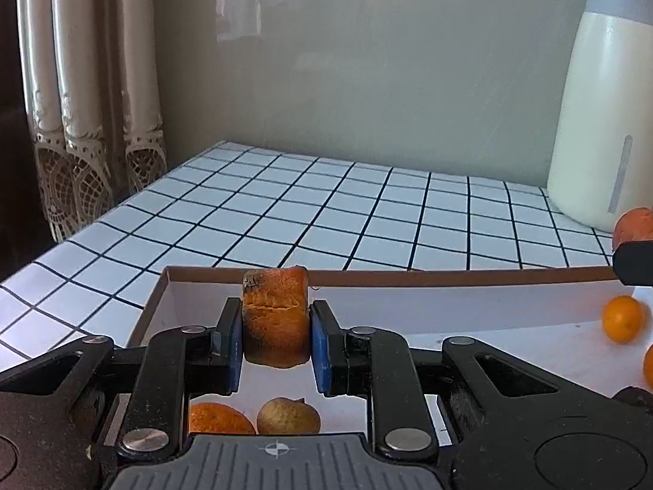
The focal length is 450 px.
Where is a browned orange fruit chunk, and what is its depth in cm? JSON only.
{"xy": [276, 315], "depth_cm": 13.6}
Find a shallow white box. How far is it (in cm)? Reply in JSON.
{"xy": [518, 303], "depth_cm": 25.2}
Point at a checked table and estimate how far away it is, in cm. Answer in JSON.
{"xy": [308, 209], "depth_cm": 43.8}
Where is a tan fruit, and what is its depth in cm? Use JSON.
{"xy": [288, 416], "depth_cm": 18.6}
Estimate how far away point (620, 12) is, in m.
0.306
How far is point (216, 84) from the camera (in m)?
0.623
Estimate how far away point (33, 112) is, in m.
0.562
